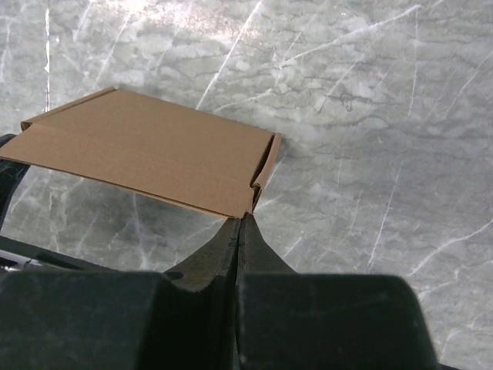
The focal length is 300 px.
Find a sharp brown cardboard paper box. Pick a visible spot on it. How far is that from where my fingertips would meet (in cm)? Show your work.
Where the fingertips would meet: pixel (241, 220), depth: about 14.9 cm
Sharp brown cardboard paper box: pixel (177, 154), depth: about 16.4 cm
Ahead = object depth - fingertip depth = 16.4 - 14.9 = 1.5 cm
Right of the fingertips: about -3.5 cm
Down from the fingertips: about -3.4 cm
Straight-line distance = sqrt(ahead^2 + right^2 + down^2) = sqrt(1.5^2 + (-3.5)^2 + (-3.4)^2) = 5.1 cm
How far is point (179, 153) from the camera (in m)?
0.166
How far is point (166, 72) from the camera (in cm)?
22.5
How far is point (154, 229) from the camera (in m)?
0.269
